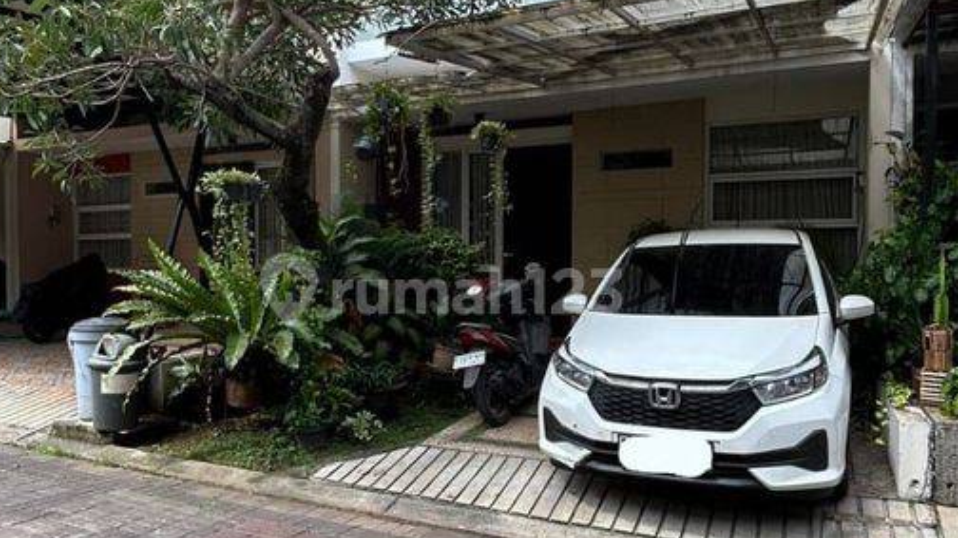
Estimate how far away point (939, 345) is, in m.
4.648
